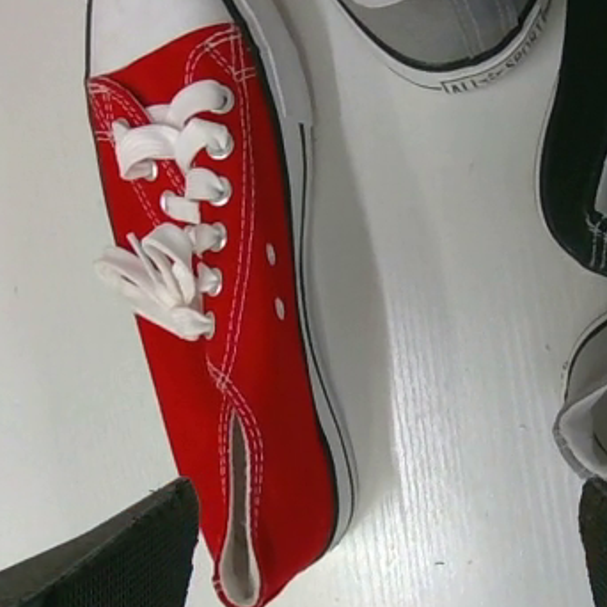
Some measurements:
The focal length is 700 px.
Is the red shoe lost if only the left half of the frame is kept?
=> No
If someone looks at this photo as it is, which side, right or left, should they search for the red shoe?
=> Left
